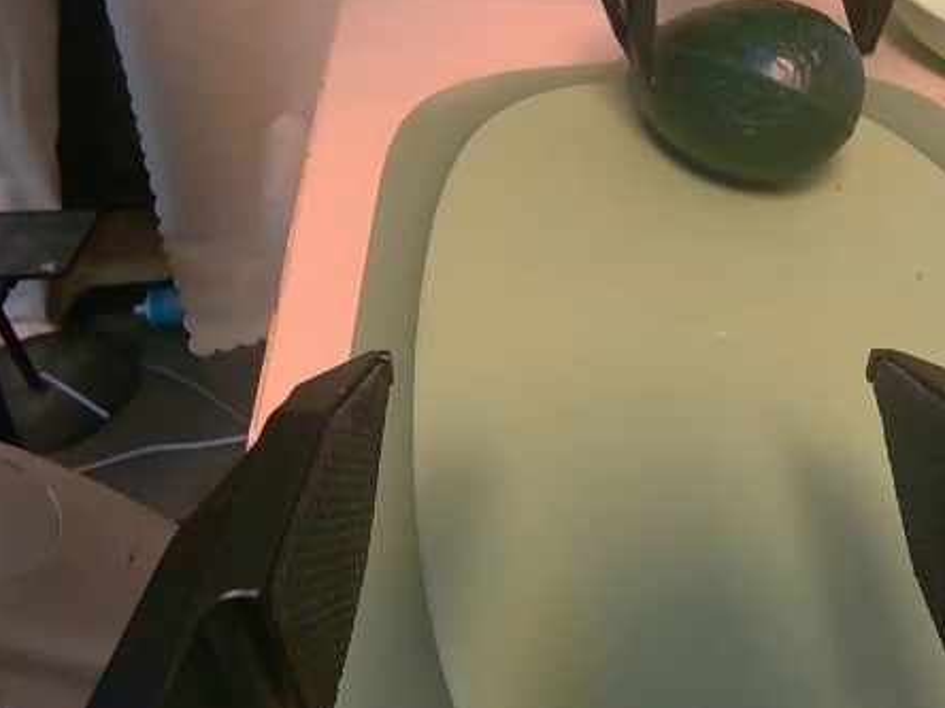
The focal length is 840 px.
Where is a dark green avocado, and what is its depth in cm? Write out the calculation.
Pixel: (754, 92)
Opposite edges: (658, 30), (845, 141)
Apparent size = sqrt((845 - 658)^2 + (141 - 30)^2) = 217 px
Real size: about 7.2 cm
Depth = focal length * real size / apparent size = 840 * 7.2 / 217 = 27.9 cm
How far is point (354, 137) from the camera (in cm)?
32.1
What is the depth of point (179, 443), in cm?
113.9
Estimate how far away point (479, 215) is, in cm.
27.6
